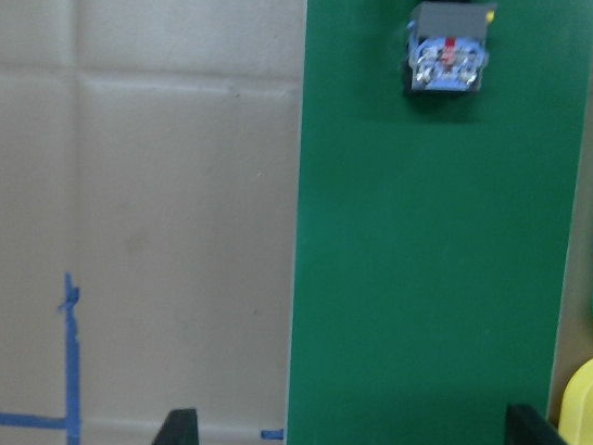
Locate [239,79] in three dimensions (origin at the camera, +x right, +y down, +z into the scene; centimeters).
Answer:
(-3.7, -9.4, 33.3)

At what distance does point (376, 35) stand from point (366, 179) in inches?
2.87

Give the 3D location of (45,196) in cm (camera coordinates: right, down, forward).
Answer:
(-17.2, -1.7, 35.1)

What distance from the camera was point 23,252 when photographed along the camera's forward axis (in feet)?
1.173

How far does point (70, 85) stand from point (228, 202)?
0.130 metres

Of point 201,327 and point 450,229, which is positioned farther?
point 201,327

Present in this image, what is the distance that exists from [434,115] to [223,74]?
0.147 m

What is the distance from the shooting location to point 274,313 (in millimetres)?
352

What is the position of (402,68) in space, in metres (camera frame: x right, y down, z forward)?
(0.054, -0.079, 0.256)

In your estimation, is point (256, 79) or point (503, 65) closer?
point (503, 65)

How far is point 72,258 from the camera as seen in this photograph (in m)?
0.356

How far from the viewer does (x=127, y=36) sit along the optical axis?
33.4cm

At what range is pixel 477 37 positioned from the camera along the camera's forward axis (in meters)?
0.245

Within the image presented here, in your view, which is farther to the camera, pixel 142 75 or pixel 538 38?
pixel 142 75

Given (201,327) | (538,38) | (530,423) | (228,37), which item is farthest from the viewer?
(201,327)

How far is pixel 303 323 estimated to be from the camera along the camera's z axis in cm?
27.6

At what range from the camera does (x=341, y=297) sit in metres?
0.274

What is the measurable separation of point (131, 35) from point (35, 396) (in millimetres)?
266

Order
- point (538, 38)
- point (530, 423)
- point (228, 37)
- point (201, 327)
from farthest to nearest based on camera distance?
1. point (201, 327)
2. point (228, 37)
3. point (538, 38)
4. point (530, 423)

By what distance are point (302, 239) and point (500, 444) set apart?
0.164 meters

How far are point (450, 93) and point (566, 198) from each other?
83 mm

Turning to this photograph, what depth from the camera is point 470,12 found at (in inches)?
9.56

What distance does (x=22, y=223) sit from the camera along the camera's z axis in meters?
0.355
